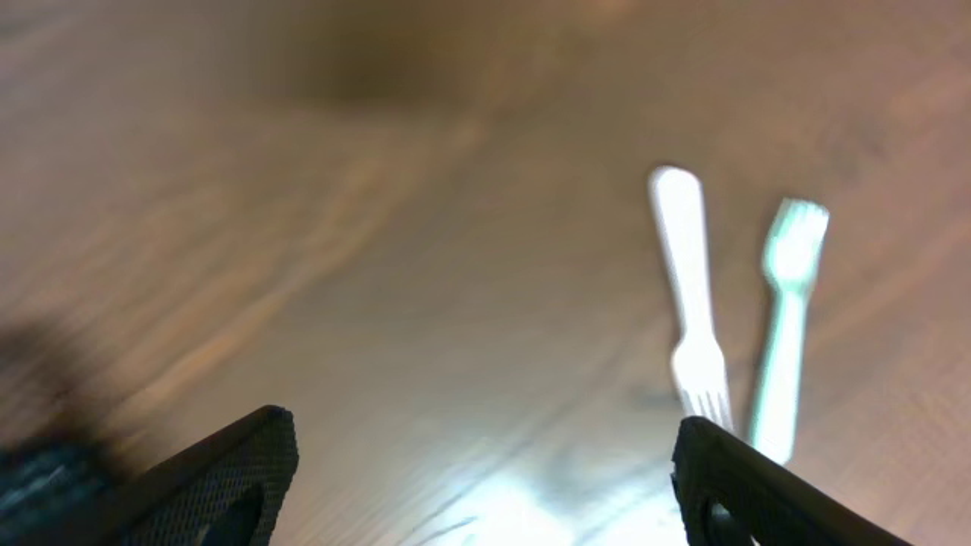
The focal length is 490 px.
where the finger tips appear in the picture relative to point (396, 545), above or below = above
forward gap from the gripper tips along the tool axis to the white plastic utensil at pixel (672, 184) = 22.9cm
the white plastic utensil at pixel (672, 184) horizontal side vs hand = right
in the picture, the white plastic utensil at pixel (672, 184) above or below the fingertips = above
